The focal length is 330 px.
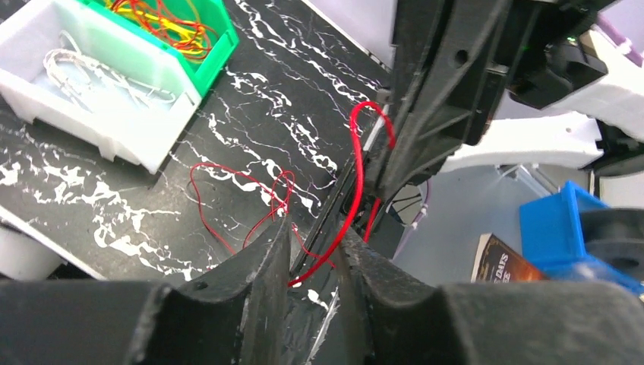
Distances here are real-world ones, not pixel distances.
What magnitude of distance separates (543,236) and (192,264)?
640 mm

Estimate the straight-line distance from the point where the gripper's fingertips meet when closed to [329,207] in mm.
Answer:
349

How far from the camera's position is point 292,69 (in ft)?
1.816

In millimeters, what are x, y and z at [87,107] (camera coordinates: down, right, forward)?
(-92, -271, 385)

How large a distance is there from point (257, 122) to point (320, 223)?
17.8 cm

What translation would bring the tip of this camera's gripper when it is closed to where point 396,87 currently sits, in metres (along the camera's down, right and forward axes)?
(-0.071, 0.046, 0.028)

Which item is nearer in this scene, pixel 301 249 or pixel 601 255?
pixel 301 249

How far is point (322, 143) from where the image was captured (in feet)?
1.744

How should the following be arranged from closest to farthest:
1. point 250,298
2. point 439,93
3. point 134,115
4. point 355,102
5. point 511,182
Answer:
1. point 250,298
2. point 439,93
3. point 134,115
4. point 355,102
5. point 511,182

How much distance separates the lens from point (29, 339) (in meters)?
0.030

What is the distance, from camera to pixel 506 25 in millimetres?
178

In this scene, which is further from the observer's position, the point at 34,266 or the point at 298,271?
the point at 298,271

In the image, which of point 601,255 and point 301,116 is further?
point 601,255

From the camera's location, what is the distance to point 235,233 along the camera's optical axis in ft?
1.386

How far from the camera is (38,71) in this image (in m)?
0.372

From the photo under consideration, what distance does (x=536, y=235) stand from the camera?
64.8cm

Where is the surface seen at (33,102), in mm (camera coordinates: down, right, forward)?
(-80, -272, 313)

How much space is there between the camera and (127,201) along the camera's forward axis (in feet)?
1.243

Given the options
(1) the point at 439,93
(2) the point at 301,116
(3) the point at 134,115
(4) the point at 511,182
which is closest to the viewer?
(1) the point at 439,93

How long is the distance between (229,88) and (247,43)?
0.315 ft

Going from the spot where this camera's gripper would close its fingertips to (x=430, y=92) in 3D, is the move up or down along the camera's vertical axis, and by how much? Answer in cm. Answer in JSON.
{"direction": "up", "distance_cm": 6.6}

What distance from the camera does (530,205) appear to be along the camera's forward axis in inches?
27.01

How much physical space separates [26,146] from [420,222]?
552 millimetres

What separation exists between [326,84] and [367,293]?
1.799 ft

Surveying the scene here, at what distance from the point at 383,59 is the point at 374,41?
0.046m

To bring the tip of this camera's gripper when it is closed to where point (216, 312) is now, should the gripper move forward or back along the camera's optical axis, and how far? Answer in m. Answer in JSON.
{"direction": "back", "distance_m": 0.105}

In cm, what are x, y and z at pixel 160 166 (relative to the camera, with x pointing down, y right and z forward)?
(-2.4, -19.4, 40.9)
